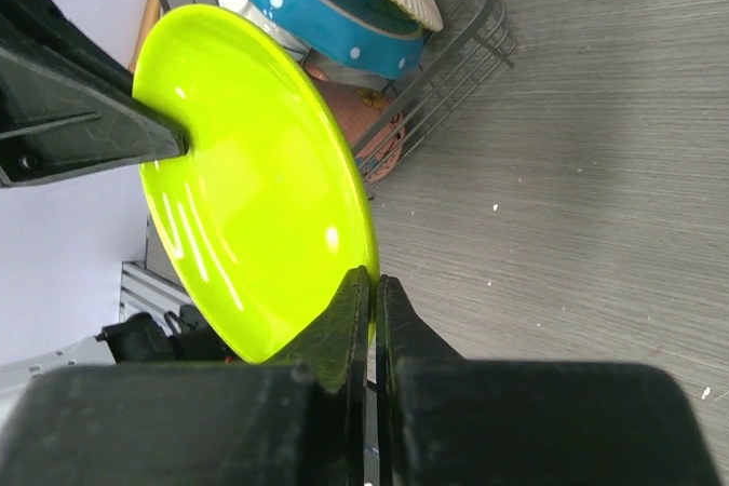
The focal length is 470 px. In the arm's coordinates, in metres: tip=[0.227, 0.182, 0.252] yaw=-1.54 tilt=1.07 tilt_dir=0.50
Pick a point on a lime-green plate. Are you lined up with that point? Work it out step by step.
Lime-green plate: pixel (257, 202)
Spot straight below the gripper: (589, 257)
Gap right in the image ≈ -0.072 m
Gap up in the image ≈ 0.028 m
Image right, in the arm's axes = (cos(yaw), sin(yaw)) = (cos(-1.54), sin(-1.54)) = (0.031, -1.000)
Image up, in the arm's axes = (-sin(yaw), cos(yaw)) = (1.000, 0.031)
Move = gap right × image right + gap up × image up = -0.072 × (0.031, -1.000) + 0.028 × (1.000, 0.031) = (0.026, 0.073) m
Target = tip + move = (0.227, 0.182) + (0.026, 0.073) = (0.253, 0.255) m
Length of the move = √(0.026² + 0.073²) = 0.077 m
Lined up (within 0.02 m)? 0.077 ≥ 0.02, so no
